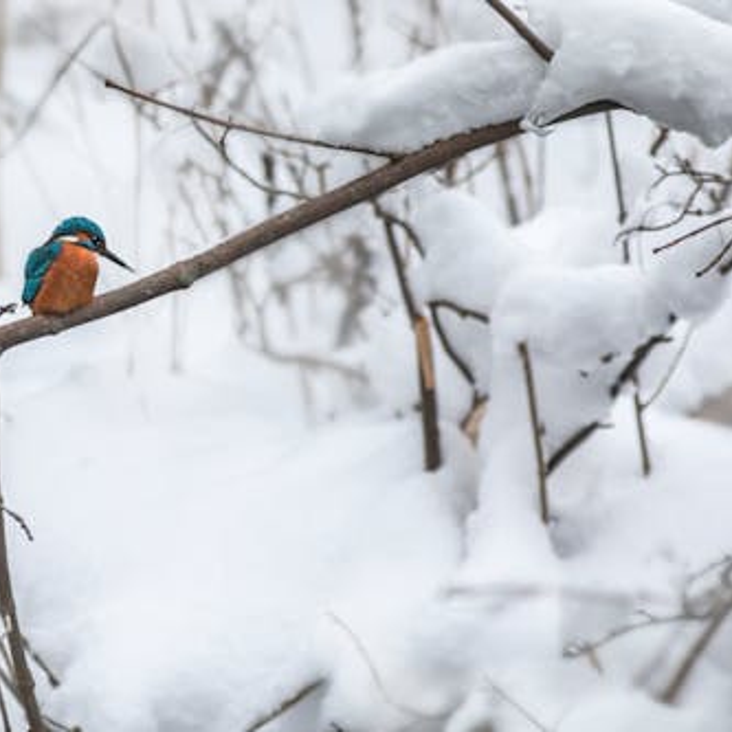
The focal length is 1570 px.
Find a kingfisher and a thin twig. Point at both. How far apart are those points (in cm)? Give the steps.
Kingfisher: at (67, 267), depth ≈ 181.5 cm
Thin twig: at (1, 541), depth ≈ 190.4 cm
Gap across the image ≈ 34.0 cm
Depth gap = 190.4 - 181.5 = 8.9 cm
Straight-line distance = sqrt(gap across the image^2 + depth gap^2) = sqrt(34.0^2 + 8.9^2) = 35.1 cm
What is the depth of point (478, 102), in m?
1.843
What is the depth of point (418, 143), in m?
1.876
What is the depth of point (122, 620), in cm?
227.7
